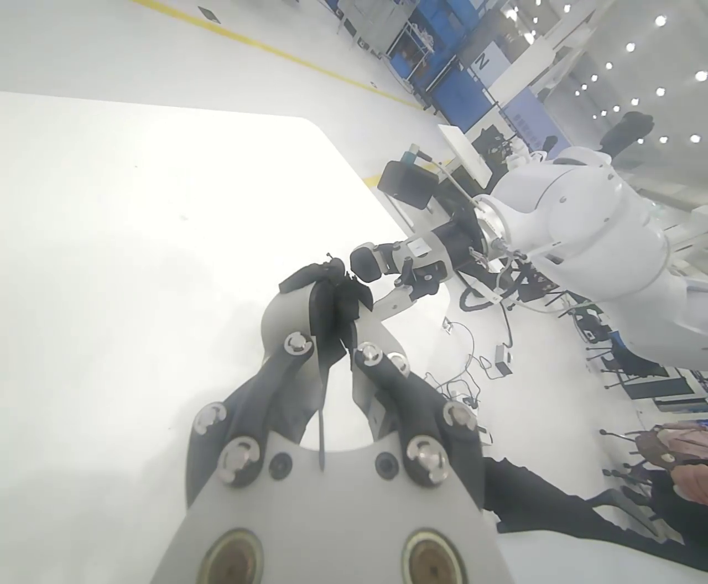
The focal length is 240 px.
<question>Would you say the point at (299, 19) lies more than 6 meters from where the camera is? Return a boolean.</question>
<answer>False</answer>
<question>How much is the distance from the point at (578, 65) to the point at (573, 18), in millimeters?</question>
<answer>702 millimeters.</answer>
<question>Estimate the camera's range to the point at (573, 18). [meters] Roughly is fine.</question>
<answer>4.02 meters.</answer>
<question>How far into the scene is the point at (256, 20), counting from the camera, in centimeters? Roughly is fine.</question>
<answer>229 centimeters.</answer>
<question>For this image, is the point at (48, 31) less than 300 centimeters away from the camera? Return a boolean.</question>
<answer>True</answer>
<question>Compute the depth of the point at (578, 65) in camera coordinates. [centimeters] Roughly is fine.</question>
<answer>437 centimeters.</answer>
